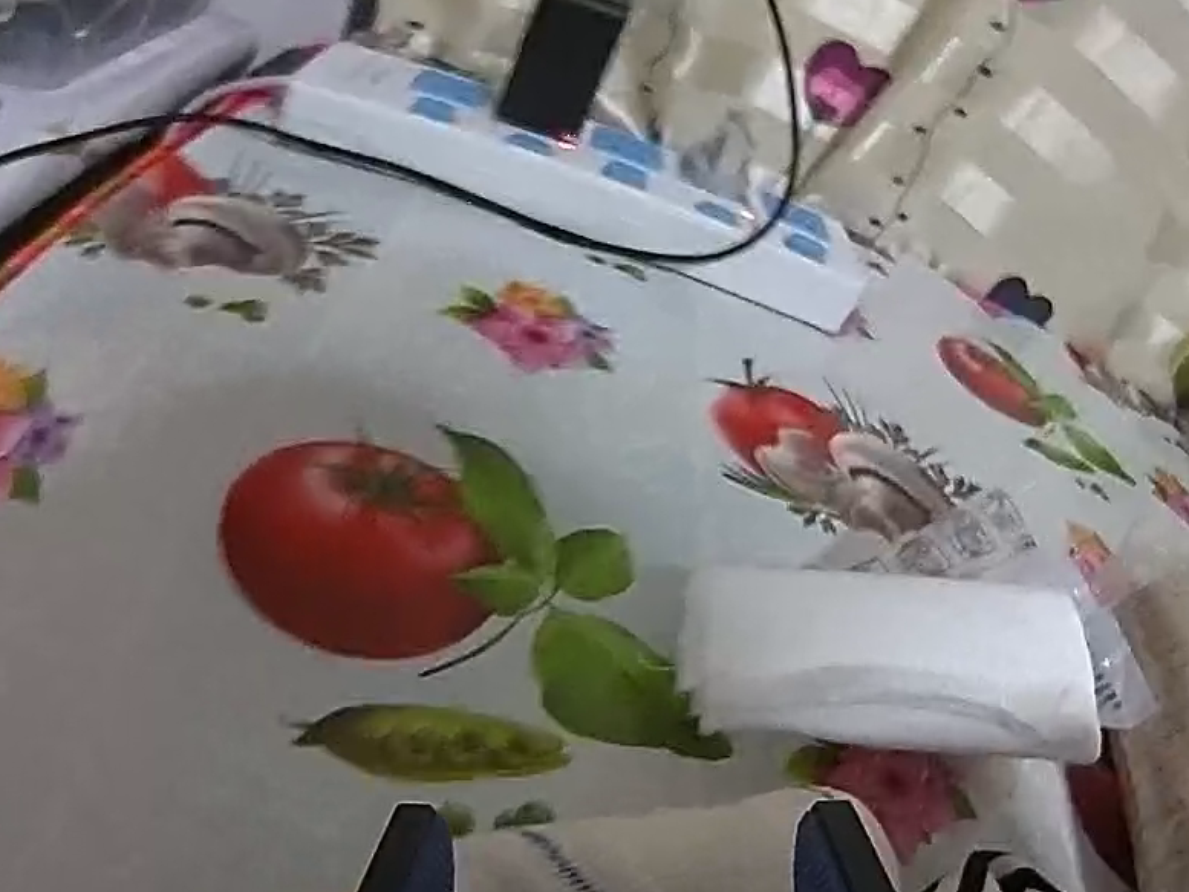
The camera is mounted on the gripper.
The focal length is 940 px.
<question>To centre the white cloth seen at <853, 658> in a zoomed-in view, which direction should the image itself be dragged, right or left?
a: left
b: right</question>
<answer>a</answer>
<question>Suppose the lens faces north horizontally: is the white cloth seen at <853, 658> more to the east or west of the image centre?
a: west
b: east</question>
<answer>b</answer>
